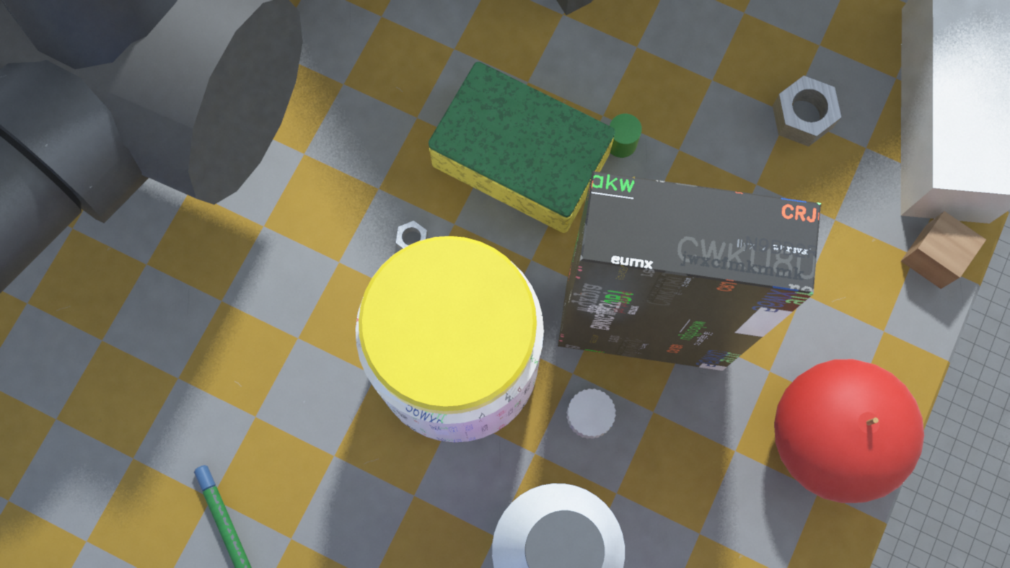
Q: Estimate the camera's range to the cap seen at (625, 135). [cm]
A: about 61.1 cm
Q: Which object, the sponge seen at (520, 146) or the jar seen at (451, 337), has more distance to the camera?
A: the sponge
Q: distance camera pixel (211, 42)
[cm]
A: about 46.4 cm
